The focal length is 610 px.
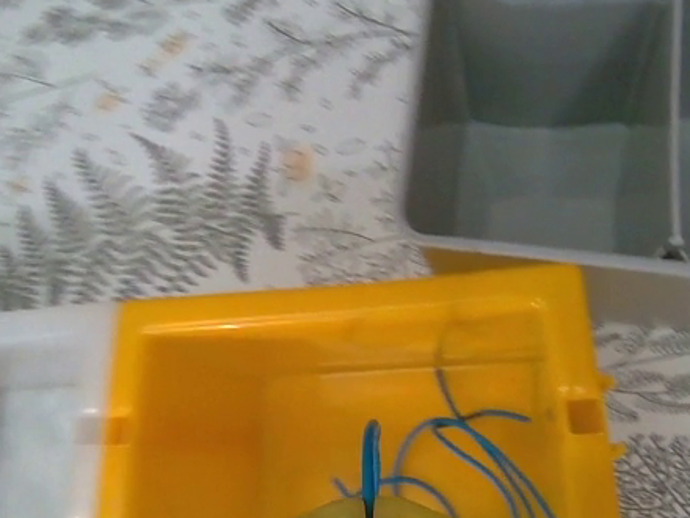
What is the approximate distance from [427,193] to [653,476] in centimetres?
11.4

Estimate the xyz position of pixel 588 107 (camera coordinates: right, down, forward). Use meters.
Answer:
(0.084, -0.052, 0.210)

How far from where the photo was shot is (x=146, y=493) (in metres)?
0.153

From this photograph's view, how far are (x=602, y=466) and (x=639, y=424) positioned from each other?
0.264 feet

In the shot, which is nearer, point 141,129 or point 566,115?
point 566,115

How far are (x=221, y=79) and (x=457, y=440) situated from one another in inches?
7.41

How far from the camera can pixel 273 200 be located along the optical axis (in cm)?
25.5

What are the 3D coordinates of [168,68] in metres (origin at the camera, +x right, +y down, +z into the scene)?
(-0.083, -0.089, 0.294)

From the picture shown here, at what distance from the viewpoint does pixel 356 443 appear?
0.210 m

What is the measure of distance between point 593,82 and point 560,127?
3.0 cm

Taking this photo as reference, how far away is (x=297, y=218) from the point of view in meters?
0.250

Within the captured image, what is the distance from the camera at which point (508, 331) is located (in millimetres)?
157

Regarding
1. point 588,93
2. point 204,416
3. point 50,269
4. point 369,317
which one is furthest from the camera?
point 50,269

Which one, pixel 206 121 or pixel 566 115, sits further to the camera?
pixel 206 121

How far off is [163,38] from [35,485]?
0.683 ft

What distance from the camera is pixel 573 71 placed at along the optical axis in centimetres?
19.4

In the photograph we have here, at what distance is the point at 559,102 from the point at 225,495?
0.560ft

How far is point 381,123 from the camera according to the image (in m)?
0.252

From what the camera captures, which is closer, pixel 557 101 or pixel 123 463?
pixel 123 463

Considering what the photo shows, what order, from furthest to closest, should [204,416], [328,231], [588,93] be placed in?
[328,231], [588,93], [204,416]

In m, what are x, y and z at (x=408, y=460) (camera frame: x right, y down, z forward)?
(0.022, 0.069, 0.204)

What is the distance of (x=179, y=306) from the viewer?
6.30 inches

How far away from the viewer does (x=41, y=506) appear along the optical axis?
23.8cm
